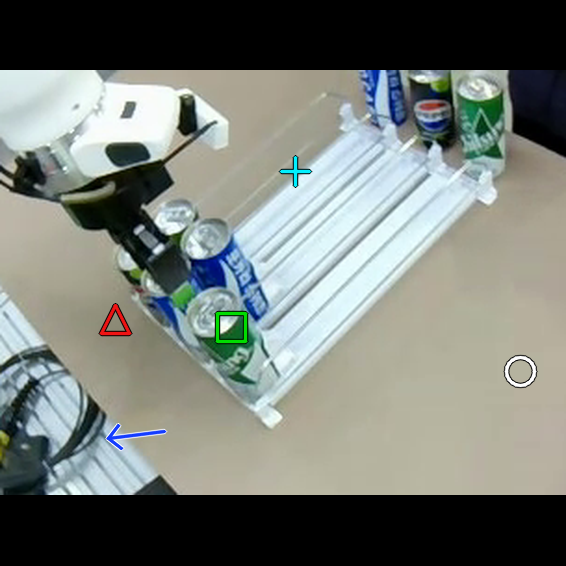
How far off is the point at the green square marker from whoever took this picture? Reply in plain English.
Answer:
Somewhere near 23.3 inches.
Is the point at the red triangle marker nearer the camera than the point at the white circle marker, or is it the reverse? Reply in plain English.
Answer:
The point at the white circle marker is in front.
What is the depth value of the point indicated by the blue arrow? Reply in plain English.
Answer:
It's roughly 35.7 inches from the lens.
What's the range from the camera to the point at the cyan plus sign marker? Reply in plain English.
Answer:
Maybe 34.6 inches.
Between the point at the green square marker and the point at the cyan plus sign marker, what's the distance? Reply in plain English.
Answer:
approx 13.7 inches
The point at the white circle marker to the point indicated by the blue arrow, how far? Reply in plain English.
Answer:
~22.3 inches
